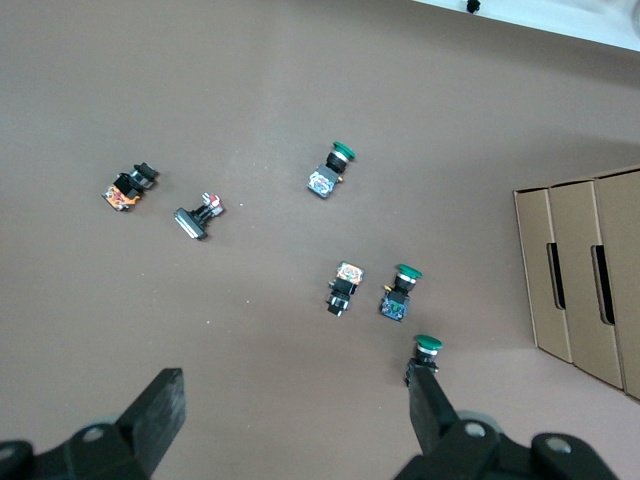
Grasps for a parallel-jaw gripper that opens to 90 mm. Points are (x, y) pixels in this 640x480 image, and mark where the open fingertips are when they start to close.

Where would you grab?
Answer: [[381, 283], [414, 298]]

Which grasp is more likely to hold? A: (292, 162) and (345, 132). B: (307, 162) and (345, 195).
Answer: B

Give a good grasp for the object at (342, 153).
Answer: [[316, 160], [348, 183]]

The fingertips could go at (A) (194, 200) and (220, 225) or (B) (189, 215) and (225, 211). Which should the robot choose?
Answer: A

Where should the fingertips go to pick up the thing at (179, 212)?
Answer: [[174, 221], [230, 205]]

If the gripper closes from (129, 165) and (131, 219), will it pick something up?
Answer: Yes

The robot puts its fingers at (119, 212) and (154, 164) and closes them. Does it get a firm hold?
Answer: Yes

